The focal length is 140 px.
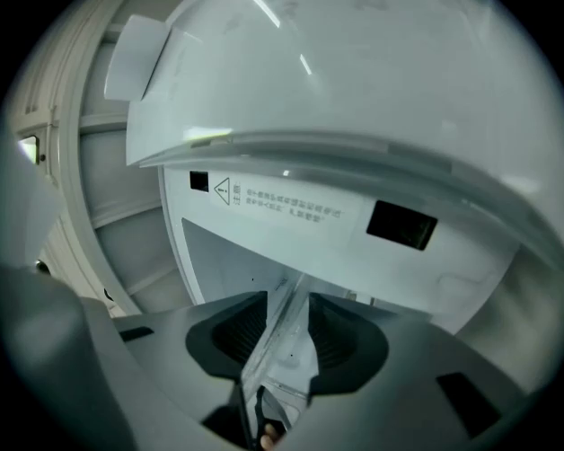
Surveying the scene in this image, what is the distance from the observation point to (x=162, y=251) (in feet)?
0.76

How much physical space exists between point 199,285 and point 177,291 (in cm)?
24.7

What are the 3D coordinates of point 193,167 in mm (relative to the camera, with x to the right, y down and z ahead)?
(-51, -33, 67)

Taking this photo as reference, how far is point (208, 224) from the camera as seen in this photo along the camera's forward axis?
0.07 m

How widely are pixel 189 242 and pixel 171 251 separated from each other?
21.9 cm

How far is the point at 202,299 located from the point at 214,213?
0.436 feet

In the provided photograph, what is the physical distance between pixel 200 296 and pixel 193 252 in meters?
0.07

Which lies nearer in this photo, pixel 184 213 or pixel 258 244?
pixel 258 244

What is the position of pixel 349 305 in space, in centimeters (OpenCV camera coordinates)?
(3.4, 4.0, 5.8)

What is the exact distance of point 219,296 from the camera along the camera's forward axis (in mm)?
155

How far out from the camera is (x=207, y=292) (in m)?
0.14

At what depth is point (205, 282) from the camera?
0.13 metres

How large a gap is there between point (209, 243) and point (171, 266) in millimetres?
225

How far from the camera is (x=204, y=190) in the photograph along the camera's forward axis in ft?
0.22

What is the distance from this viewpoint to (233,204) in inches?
2.32

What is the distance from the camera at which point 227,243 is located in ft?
0.50

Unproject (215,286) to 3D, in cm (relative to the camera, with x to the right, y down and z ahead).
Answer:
(-8.0, 7.2, 14.5)

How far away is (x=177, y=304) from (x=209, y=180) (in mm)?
388

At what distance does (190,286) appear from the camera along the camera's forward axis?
143mm

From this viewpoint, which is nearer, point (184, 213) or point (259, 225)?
point (259, 225)
